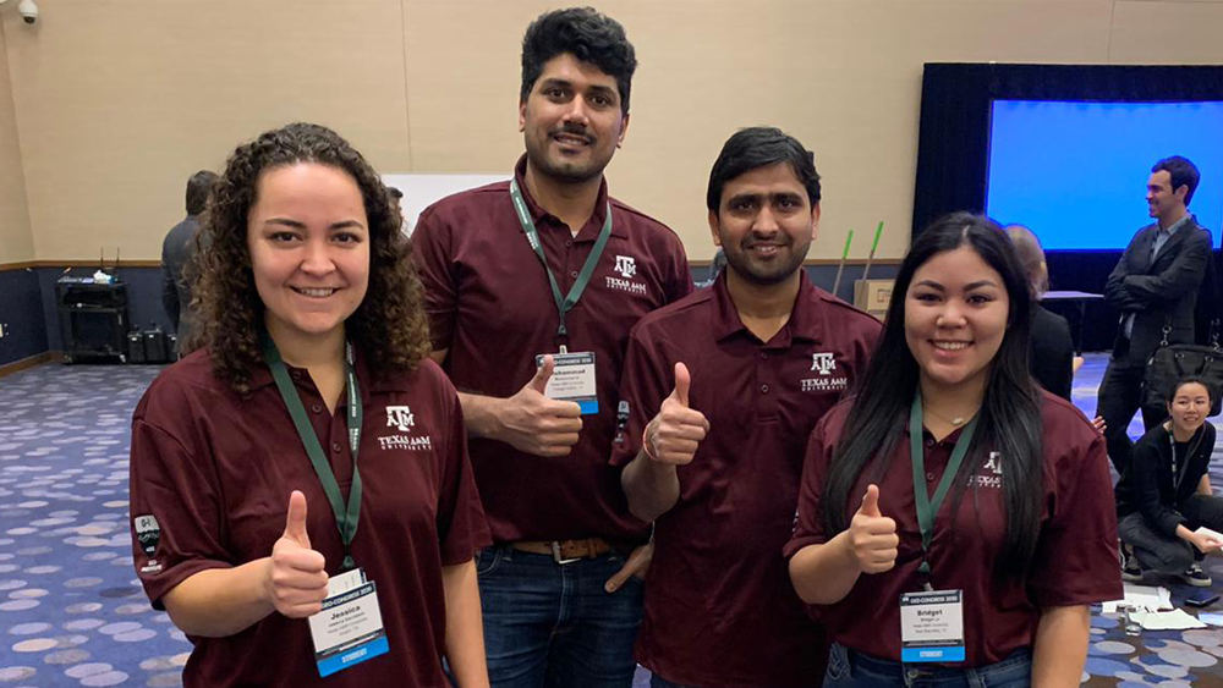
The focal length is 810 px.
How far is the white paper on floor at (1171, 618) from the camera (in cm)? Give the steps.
Edge pixels: (1130, 621), (1199, 620)
Physical size ≈ 27.3 cm
Apparent size = √((1199 − 1130)² + (621 − 620)²) = 69 px
Depth = focal length × physical size ÷ apparent size = 810 × 27.3 ÷ 69 = 320.5 cm
